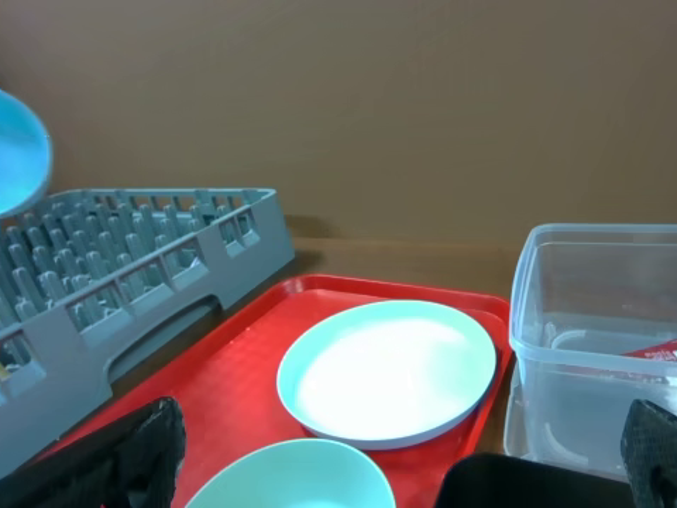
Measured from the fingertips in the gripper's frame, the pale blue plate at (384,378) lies 1.8 centimetres left, 18.8 centimetres down and 23.8 centimetres forward.
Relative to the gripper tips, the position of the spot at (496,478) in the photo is lower.
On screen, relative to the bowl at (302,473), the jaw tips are higher.
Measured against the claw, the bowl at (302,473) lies left.
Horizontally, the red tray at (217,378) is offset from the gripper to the left.
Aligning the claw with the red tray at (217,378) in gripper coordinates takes 17.3 centimetres left and 21.0 centimetres down.
